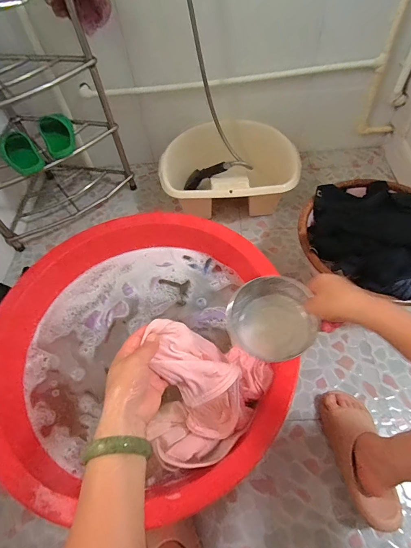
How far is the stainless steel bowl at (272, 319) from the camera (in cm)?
49.3
